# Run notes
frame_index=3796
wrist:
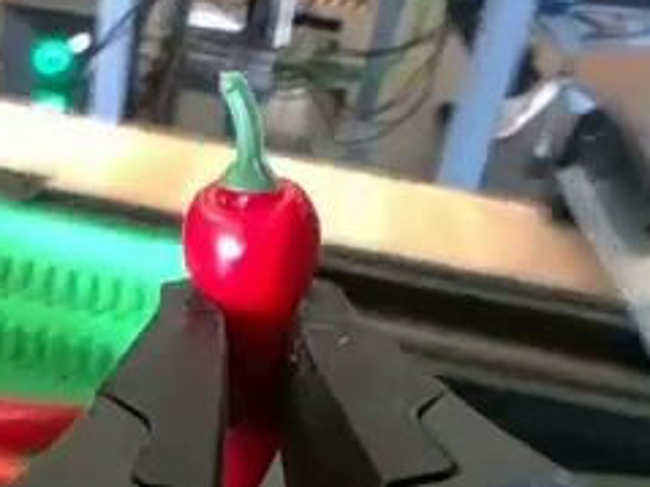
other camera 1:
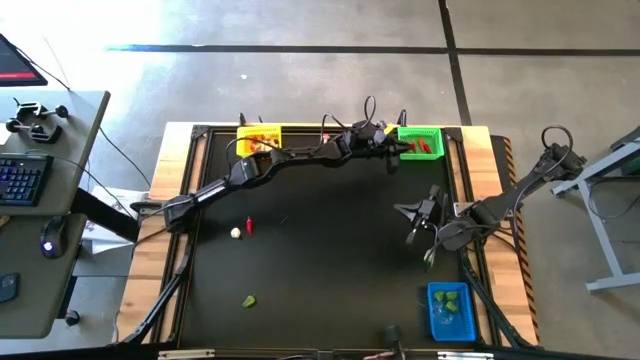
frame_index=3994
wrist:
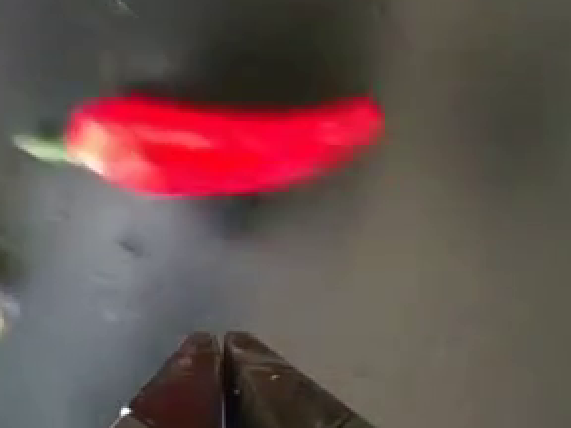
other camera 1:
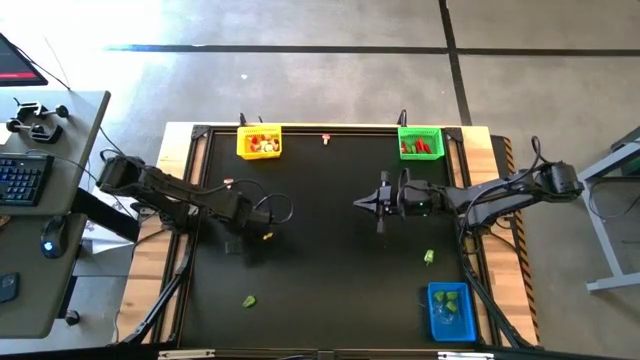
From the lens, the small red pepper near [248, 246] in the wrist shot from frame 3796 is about 95 millimeters away.
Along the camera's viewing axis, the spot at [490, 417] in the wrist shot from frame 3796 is 305 millimeters out.
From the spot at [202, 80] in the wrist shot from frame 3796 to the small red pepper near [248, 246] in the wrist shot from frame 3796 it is 2207 millimeters.
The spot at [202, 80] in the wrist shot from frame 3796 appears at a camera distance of 2239 millimeters.
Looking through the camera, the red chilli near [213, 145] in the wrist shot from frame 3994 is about 102 millimeters away.
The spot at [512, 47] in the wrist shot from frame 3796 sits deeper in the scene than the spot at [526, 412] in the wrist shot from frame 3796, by 1025 millimeters.
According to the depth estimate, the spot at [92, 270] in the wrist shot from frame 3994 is 127 millimeters from the camera.
